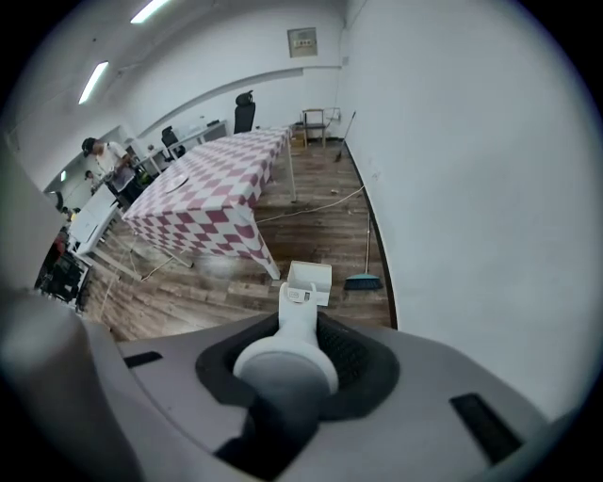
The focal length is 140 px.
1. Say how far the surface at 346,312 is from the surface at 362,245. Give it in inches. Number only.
22.3
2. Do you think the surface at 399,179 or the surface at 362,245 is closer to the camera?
surface at 399,179
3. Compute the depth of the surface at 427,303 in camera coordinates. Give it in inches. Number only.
20.0
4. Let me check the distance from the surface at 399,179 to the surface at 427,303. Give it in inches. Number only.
30.0
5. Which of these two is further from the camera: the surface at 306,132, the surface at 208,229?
surface at 306,132
